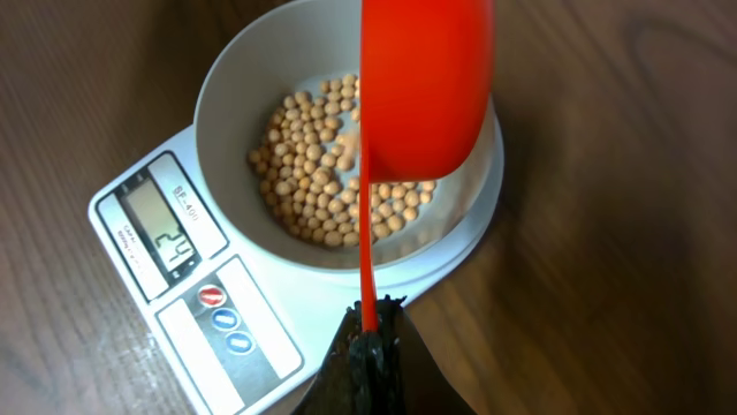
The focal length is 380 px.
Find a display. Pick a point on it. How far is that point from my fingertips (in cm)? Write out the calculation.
Where the fingertips would meet: pixel (363, 342), depth: about 9.5 cm
Display: pixel (157, 220), depth: about 20.6 cm
Ahead = object depth - fingertip depth = 20.6 - 9.5 = 11.1 cm
Right of the fingertips: about -11.5 cm
Down from the fingertips: about -2.6 cm
Total distance = sqrt(ahead^2 + right^2 + down^2) = sqrt(11.1^2 + (-11.5)^2 + (-2.6)^2) = 16.2 cm
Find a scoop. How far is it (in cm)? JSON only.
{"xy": [426, 36], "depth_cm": 9.5}
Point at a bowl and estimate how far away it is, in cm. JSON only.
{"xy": [295, 47], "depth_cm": 17.5}
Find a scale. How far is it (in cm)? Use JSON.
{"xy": [242, 310], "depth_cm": 19.4}
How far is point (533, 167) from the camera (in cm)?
23.2
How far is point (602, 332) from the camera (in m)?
0.211
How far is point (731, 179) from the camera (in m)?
0.231
